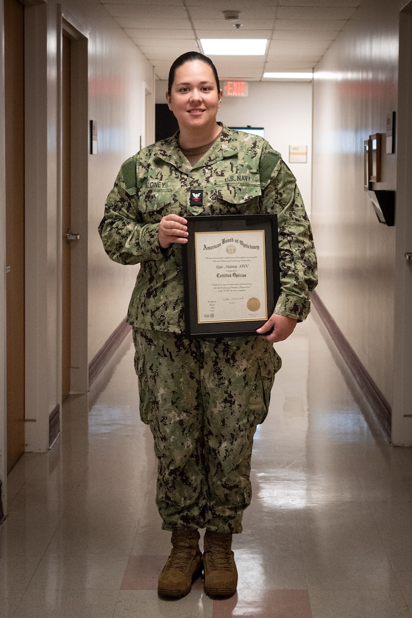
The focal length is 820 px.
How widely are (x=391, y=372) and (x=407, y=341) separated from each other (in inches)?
11.9

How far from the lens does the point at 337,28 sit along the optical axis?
7184 millimetres

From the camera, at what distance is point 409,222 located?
4.31m

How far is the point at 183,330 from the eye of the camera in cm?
250

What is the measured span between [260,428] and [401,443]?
804 millimetres

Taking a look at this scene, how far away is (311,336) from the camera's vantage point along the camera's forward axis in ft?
25.6

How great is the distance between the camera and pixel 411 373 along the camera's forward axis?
14.4 feet

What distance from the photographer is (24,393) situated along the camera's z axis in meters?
4.20

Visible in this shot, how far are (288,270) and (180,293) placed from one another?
339mm

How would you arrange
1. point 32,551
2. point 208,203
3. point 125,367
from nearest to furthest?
1. point 208,203
2. point 32,551
3. point 125,367

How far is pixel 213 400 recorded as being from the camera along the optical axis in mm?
2564

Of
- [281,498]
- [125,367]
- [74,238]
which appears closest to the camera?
[281,498]

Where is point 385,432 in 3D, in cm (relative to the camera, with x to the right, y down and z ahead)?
(100, 69, 454)

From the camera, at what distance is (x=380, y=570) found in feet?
9.36

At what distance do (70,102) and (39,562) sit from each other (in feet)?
11.0

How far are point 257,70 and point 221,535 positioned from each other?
8.82m

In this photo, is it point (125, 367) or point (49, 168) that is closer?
point (49, 168)

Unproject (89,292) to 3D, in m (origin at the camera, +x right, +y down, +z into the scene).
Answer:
(-0.81, -0.11, 5.65)

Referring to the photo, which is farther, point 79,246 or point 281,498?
point 79,246

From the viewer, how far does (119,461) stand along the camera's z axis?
4016 millimetres

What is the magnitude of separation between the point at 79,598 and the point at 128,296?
5765 mm

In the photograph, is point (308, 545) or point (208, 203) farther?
point (308, 545)

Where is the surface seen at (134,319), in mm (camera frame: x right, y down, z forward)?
(-230, 32, 2611)
